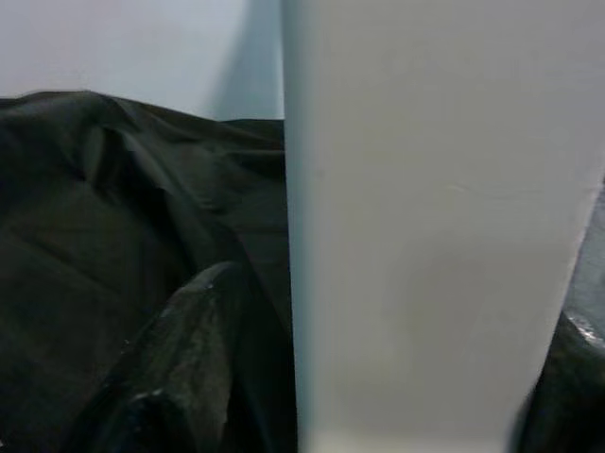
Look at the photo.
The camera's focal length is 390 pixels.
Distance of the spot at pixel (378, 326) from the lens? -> approx. 65 mm
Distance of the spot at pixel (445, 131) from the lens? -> approx. 55 mm
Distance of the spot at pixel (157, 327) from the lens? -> approx. 67 mm
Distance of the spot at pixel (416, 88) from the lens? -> approx. 53 mm
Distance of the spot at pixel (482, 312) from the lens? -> approx. 62 mm
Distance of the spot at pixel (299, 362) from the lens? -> approx. 71 mm
